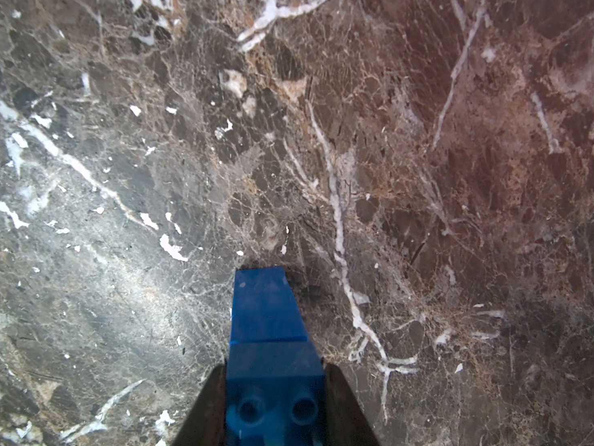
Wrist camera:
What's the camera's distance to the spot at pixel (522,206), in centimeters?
21.1 centimeters

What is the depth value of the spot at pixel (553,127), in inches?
8.0 inches

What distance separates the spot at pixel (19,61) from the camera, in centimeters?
13.2 centimeters

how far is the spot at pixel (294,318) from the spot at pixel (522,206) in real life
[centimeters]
18.9 centimeters

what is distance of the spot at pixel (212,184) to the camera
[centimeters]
16.5 centimeters

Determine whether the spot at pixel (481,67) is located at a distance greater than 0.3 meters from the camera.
nope

